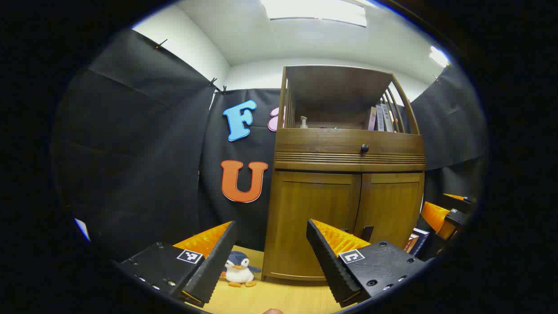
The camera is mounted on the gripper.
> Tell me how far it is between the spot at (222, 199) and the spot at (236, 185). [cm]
13.7 centimeters.
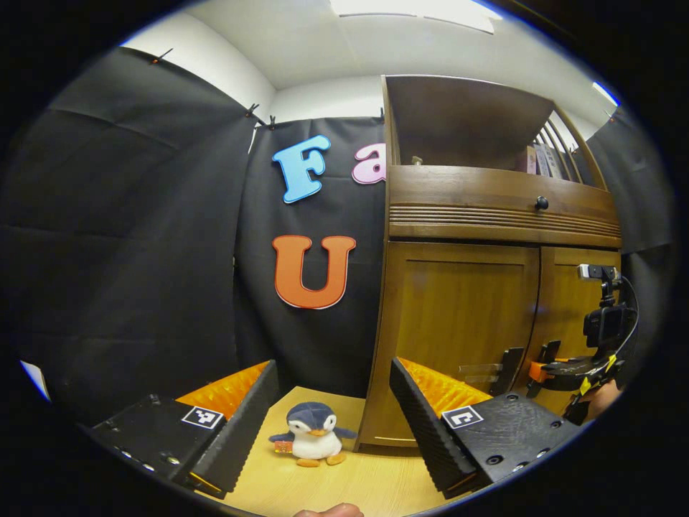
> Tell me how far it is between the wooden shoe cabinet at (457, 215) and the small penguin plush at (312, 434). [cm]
47.3 centimeters.
